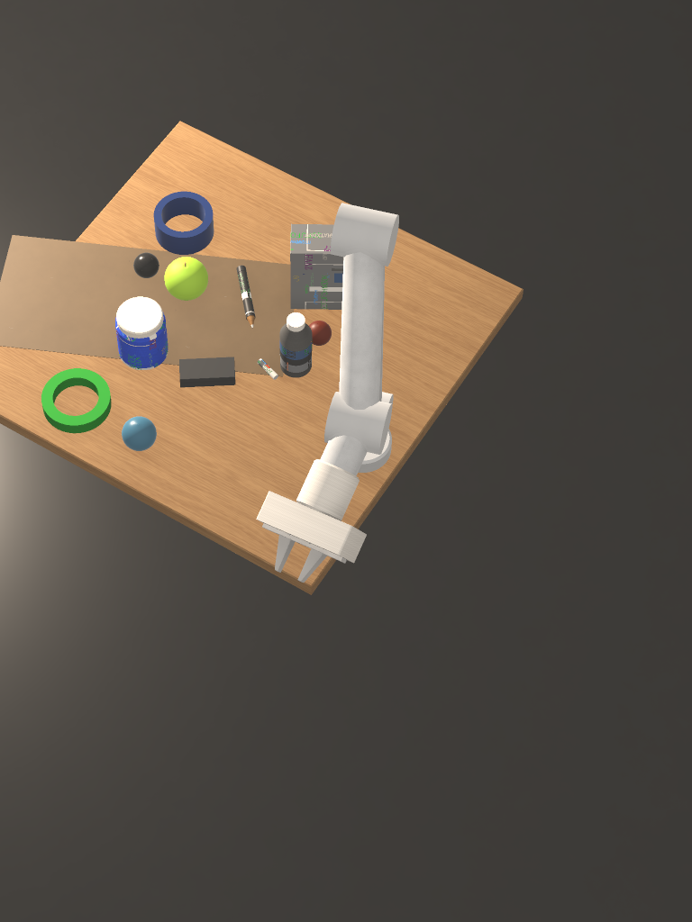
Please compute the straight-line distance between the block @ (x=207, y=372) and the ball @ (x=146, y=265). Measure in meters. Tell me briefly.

Straight line: 0.24 m.

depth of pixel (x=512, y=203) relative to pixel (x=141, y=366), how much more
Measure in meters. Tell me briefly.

Roughly 1.04 m.

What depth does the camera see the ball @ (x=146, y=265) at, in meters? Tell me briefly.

Around 3.56 m.

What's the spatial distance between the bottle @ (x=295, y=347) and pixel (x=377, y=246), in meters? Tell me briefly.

Looks like 0.61 m.

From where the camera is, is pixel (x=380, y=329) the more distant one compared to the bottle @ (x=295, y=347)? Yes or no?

no

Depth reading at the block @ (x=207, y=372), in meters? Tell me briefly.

3.46 m from the camera.

